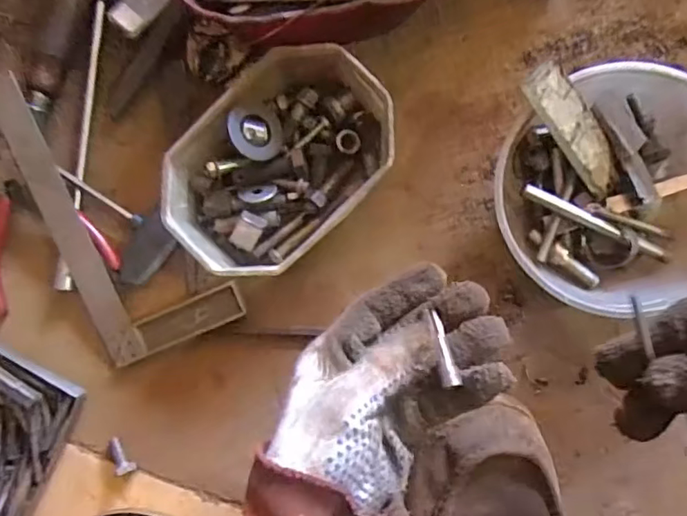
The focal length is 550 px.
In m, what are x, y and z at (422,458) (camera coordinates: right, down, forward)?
(0.058, 0.147, 0.400)

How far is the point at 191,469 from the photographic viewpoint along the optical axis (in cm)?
46.0

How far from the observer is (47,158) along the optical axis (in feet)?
1.443

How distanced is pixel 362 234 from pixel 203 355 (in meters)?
0.167

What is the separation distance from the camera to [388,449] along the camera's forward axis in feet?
1.052

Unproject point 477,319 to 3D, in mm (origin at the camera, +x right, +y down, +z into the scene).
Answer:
(80, 37, 324)

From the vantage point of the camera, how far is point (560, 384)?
0.436m

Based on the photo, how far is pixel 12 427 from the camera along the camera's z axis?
17.59 inches

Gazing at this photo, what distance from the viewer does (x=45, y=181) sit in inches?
17.30

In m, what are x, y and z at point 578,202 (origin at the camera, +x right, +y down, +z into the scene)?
(0.173, -0.041, 0.405)

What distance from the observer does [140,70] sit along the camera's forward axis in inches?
17.99

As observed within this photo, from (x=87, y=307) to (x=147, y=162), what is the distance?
12.9 cm

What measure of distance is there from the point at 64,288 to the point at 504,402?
36.0cm

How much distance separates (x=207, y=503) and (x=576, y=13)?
49.4cm

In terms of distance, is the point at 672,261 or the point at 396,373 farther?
the point at 672,261

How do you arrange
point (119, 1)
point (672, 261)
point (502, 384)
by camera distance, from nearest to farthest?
point (502, 384) → point (672, 261) → point (119, 1)

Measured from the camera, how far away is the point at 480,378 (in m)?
0.308

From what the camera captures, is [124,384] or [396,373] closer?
[396,373]

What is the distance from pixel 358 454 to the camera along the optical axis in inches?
11.44

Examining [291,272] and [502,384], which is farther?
[291,272]

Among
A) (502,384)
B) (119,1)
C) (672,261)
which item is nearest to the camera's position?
(502,384)

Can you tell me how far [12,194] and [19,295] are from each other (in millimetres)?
87

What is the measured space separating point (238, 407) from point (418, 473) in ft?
0.517
